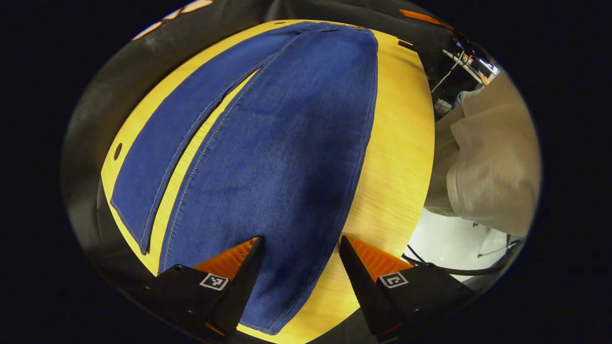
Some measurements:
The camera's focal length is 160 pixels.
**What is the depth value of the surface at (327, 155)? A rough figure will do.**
I'd say 6 in.

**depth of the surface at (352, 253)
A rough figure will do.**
4 in from the camera.

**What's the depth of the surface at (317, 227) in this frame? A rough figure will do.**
It's about 6 in away.

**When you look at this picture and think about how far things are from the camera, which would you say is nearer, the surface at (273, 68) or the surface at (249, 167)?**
The surface at (249, 167) is closer.

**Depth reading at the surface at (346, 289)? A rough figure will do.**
Estimated at 5 in.

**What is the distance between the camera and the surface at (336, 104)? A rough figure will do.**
Roughly 7 in.

